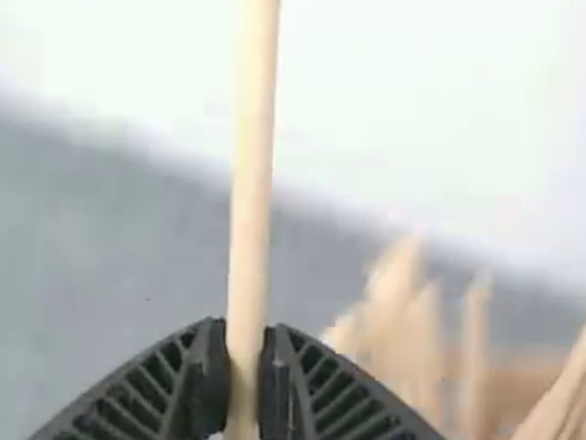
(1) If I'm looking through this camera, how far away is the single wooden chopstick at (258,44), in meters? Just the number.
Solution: 0.11
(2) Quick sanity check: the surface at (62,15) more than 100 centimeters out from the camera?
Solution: No
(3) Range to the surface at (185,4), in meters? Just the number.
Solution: 0.50
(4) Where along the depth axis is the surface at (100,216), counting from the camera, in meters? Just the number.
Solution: 0.51
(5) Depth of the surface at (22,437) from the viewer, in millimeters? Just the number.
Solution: 381
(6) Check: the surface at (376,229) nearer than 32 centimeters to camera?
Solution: No
